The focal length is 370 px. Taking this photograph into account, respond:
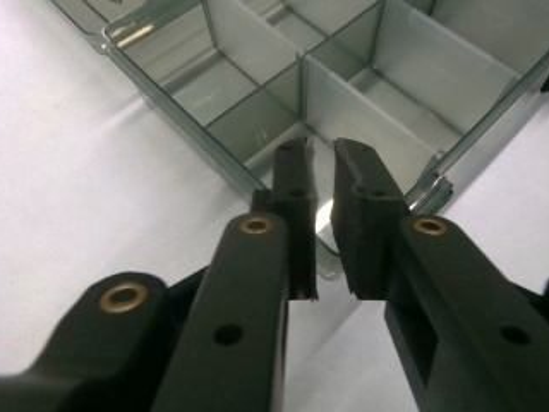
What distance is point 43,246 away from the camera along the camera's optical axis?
0.517ft

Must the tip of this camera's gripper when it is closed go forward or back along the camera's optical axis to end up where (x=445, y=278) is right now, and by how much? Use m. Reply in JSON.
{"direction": "back", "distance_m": 0.046}

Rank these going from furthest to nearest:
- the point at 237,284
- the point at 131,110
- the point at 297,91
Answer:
the point at 131,110
the point at 297,91
the point at 237,284

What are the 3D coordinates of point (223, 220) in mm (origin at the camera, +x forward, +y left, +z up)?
(158, 21, -6)

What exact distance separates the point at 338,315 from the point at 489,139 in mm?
108

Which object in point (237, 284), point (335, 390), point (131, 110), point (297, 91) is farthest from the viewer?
point (131, 110)

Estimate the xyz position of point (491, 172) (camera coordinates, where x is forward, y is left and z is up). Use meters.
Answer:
(0.160, -0.097, 0.015)

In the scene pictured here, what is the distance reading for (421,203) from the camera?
0.395 feet

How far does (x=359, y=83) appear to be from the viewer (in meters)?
0.182

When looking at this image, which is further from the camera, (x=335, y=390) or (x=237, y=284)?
(x=335, y=390)

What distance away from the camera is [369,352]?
13.4cm

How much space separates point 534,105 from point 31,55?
255mm

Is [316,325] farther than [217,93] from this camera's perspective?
No

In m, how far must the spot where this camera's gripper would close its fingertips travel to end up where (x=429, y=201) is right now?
0.043

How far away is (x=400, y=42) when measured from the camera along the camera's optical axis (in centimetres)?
16.0

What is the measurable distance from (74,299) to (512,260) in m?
0.174

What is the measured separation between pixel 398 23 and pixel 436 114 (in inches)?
1.79

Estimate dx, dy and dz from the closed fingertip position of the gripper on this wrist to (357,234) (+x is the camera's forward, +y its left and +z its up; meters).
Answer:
(-0.021, -0.007, -0.011)

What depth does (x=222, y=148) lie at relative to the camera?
124 millimetres

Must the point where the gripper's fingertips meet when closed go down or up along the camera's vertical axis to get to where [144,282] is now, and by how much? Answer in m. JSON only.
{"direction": "down", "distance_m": 0.018}

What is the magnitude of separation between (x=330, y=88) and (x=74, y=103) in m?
0.126

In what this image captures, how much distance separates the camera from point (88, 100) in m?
0.187

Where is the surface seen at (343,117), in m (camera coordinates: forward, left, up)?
(0.146, -0.028, 0.035)

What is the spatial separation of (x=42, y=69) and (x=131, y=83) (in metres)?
0.047

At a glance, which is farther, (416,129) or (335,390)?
(416,129)

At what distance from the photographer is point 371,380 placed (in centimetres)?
13.1

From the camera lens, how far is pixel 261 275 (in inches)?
2.49
